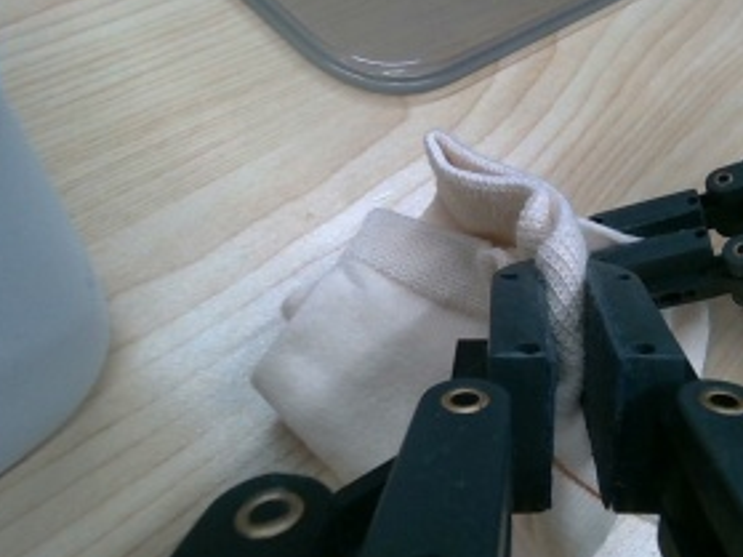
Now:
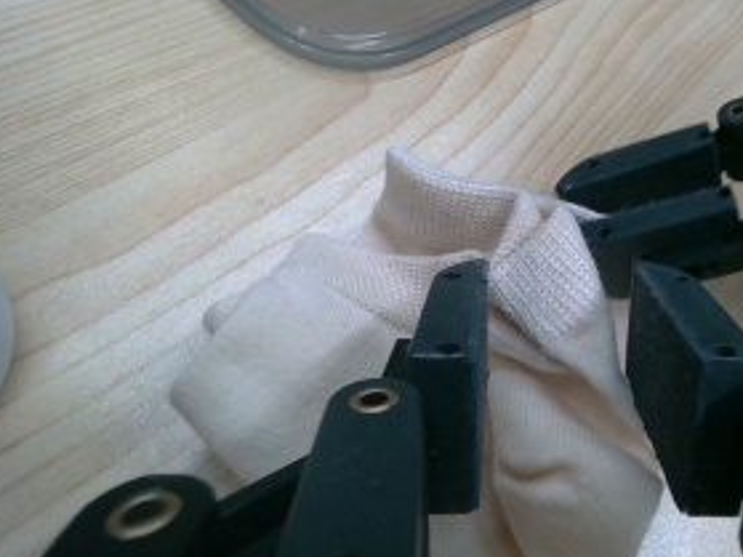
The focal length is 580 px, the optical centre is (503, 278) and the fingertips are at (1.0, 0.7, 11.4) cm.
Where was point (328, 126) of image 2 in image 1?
[370, 147]
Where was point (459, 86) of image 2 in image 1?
[489, 109]
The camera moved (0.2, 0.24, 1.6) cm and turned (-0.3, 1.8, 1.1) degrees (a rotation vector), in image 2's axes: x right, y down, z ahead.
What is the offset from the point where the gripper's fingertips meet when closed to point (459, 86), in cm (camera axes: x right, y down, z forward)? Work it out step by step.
Match in image 1: (489, 109)
Lens distortion: small
Corrected for the turn = (489, 109) rotated by (0.3, -1.8, -1.1) degrees = (467, 106)
Shift in y = 106 - 86 = 20 px
Pixels from centre = 106 - 278 = -172 px
Depth = (focal length · move down - pixels from centre · move ahead) / shift = (580 · 0.24 - (-172) · 1.6) / 20 = (139.2 - (-275.2)) / 20 = 414.4 / 20 = 20.7 cm
Right of the camera = (x - centre x) · depth / focal length = (459 - 503) · 20.7 / 580 = -1.6 cm
Down from the camera = (y - centre y) · depth / focal length = (86 - 278) · 20.7 / 580 = -6.9 cm
From the fingertips = (right, down, depth) - fingertips = (-1.6, -6.9, 20.7) - (1.0, 0.7, 11.4) = (-2.6, -7.6, 9.3) cm
Between the fingers? no
